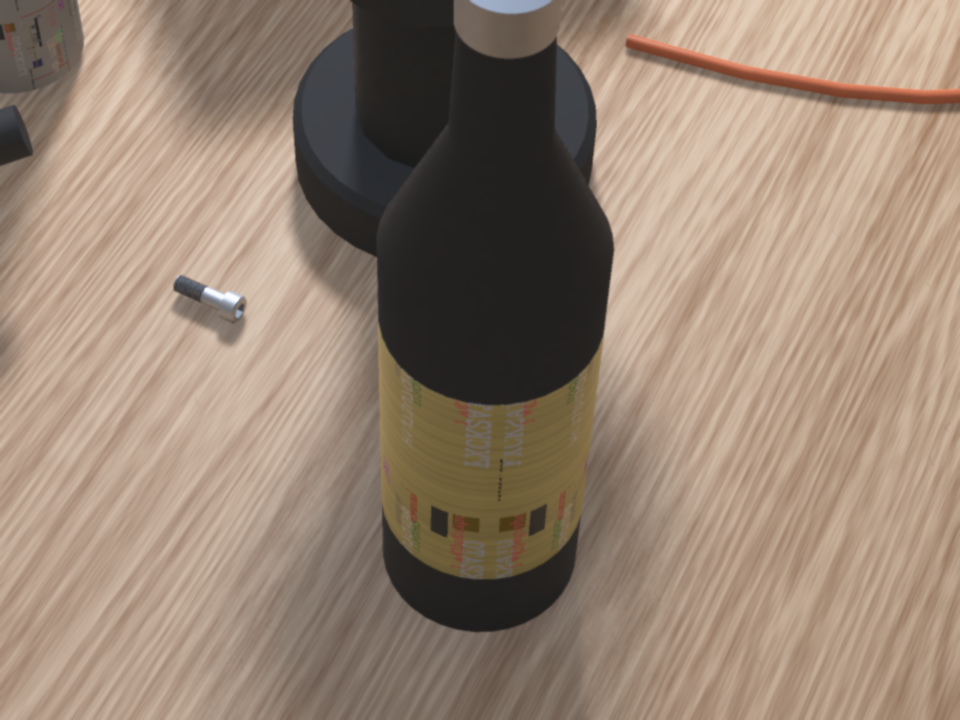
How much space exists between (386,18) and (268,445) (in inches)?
6.98

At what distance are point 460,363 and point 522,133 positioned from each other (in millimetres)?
87

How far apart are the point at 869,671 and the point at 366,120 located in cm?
31.0

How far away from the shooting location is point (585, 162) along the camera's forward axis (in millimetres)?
887

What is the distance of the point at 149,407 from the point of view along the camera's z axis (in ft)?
2.762

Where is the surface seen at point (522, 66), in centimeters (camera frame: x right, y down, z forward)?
(1.2, -8.2, 57.4)

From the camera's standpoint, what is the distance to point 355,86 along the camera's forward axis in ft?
2.901

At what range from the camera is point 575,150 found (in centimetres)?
88.5

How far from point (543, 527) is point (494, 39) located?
227 millimetres

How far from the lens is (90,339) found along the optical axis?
862 mm

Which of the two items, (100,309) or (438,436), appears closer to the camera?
(438,436)

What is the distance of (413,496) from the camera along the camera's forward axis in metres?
0.725

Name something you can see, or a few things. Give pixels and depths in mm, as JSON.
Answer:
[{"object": "bolt", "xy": [212, 298], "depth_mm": 864}]

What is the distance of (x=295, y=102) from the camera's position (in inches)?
35.50

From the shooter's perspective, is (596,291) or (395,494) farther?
(395,494)

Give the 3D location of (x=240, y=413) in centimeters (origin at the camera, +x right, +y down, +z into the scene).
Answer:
(-9.8, 2.2, 84.1)

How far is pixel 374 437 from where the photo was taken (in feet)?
2.744

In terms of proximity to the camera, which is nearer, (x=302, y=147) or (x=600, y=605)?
(x=600, y=605)
